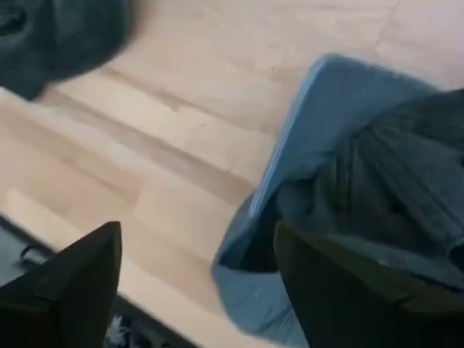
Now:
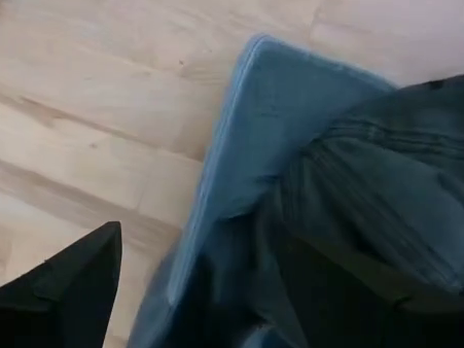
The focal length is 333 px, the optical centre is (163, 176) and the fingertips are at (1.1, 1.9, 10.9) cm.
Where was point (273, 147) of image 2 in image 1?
[332, 131]
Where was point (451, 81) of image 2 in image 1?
out of view
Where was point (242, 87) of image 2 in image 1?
[308, 90]
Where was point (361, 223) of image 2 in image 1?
[394, 187]
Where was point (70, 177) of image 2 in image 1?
[185, 145]
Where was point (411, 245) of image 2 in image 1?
[430, 205]
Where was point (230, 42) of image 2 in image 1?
[311, 55]
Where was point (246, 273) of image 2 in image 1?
[304, 217]
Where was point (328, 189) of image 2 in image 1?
[371, 162]
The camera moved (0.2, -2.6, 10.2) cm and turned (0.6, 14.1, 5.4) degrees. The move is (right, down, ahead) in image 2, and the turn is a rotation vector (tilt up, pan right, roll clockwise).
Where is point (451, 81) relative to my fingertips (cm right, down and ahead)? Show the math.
In image 1: out of view, so can't triangulate
Depth by eye ≈ 17.2 cm
Right of the camera ≈ 15.1 cm
Down from the camera ≈ -5.0 cm
Offset = (right, down, depth) − fingertips = (15.1, -5.0, 17.2) − (1.1, 1.9, 10.9) = (14.0, -6.9, 6.3) cm
Between the fingers? no
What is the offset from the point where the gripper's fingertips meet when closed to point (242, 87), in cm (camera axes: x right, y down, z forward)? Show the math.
In image 1: (308, 90)
Lens distortion: small
Corrected for the turn = (308, 90) rotated by (-0.6, -14.1, -5.4) degrees = (210, 91)
Shift in x = 210 − 242 = -32 px
Pixels from centre = 210 − 163 = 47 px
Depth = (focal length × move right − pixels from centre × move ahead) / shift = (333 × 0.2 − 47 × 10.2) / (-32) = (66.6 − 479.4) / (-32) = -412.8 / (-32) = 12.9 cm
Right of the camera = (x − centre x) × depth / focal length = (242 − 163) × 12.9 / 333 = 3.1 cm
Down from the camera = (y − centre y) × depth / focal length = (87 − 176) × 12.9 / 333 = -3.4 cm
Offset = (right, down, depth) − fingertips = (3.1, -3.4, 12.9) − (1.1, 1.9, 10.9) = (2.0, -5.3, 2.0) cm
Between the fingers? no
